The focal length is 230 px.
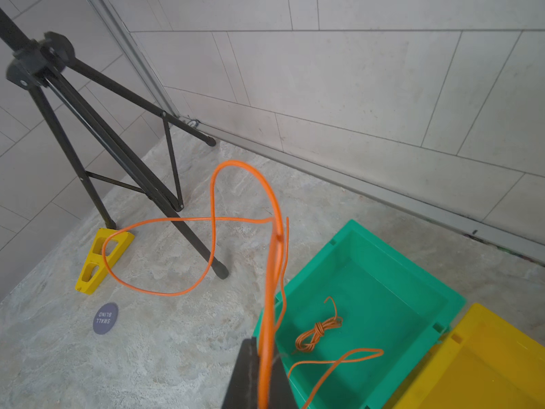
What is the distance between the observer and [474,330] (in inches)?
7.96

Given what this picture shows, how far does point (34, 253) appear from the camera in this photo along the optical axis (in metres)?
0.550

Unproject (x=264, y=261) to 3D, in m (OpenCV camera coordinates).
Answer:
(-0.014, 0.086, 0.362)

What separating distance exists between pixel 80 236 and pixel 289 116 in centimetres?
54.5

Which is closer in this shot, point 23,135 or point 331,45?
point 331,45

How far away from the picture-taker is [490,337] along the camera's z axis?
21.1 centimetres

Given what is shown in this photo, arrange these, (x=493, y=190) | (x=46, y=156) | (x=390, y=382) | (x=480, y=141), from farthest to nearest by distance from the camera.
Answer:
(x=46, y=156)
(x=493, y=190)
(x=480, y=141)
(x=390, y=382)

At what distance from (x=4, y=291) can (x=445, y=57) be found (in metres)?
0.950

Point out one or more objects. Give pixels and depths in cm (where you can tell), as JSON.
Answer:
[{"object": "small orange coil", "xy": [318, 331], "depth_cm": 27.6}, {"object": "orange cable", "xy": [213, 218]}]

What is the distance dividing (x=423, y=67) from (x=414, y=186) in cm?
16.1

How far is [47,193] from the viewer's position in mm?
536

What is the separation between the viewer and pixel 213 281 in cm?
36.8

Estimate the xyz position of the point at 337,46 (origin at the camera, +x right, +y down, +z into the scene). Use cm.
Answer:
(7.1, -16.4, 27.0)

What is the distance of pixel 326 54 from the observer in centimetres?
28.6

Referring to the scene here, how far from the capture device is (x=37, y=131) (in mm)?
489

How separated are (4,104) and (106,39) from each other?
0.247 meters

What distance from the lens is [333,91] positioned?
0.316 m

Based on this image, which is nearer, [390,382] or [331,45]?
[390,382]
